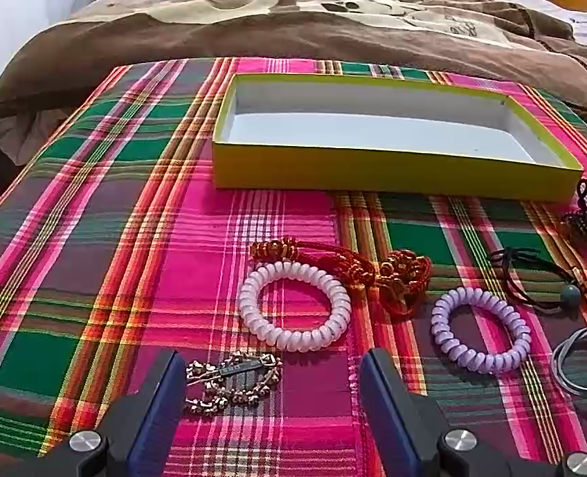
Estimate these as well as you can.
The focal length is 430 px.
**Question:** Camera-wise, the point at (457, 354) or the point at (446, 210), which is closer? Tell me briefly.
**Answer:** The point at (457, 354) is closer.

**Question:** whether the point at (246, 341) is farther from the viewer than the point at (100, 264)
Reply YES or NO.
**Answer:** NO

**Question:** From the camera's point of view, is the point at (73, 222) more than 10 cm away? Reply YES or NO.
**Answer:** YES

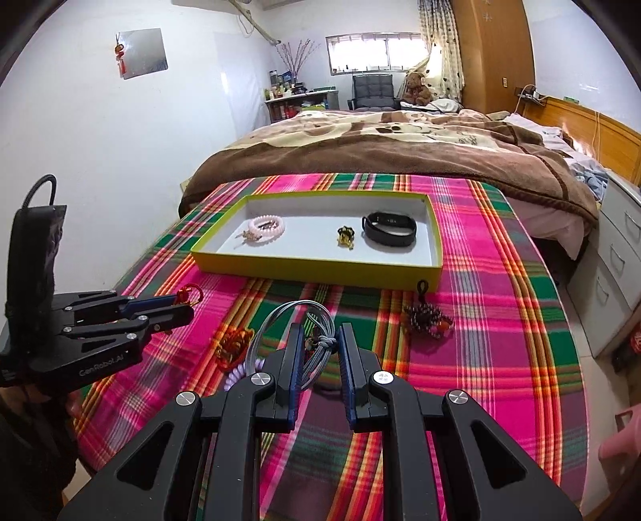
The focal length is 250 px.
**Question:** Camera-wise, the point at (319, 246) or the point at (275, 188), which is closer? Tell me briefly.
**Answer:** The point at (319, 246) is closer.

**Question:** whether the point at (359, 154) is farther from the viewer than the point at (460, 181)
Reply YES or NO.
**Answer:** YES

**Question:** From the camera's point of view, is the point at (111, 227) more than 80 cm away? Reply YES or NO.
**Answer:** YES

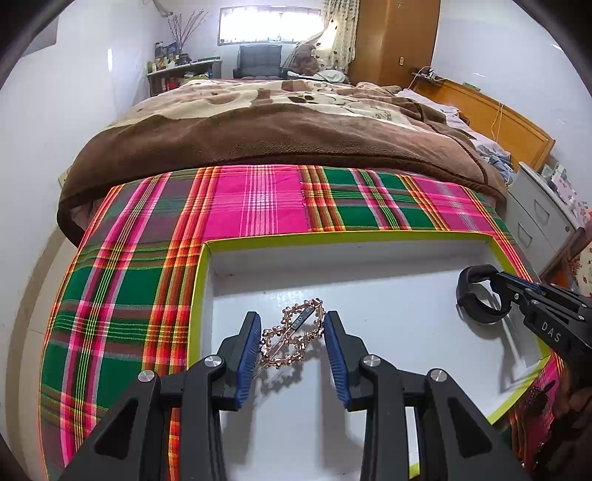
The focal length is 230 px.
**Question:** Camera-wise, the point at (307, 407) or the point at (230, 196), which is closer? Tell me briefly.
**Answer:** The point at (307, 407) is closer.

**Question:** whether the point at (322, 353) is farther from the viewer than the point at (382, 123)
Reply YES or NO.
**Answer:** NO

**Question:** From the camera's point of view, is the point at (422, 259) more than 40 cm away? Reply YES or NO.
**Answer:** NO

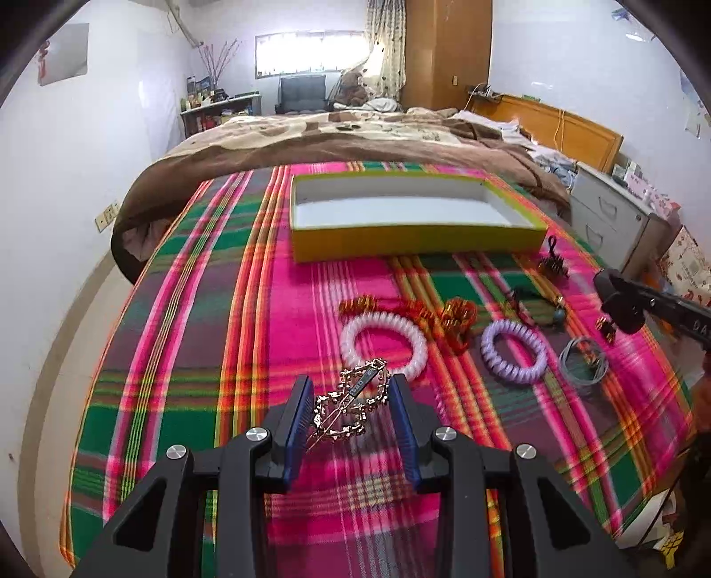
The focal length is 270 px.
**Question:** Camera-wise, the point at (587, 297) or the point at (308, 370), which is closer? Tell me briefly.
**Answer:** The point at (308, 370) is closer.

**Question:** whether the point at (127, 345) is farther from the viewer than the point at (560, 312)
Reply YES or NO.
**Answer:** NO

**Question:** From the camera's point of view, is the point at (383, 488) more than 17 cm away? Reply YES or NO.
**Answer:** NO

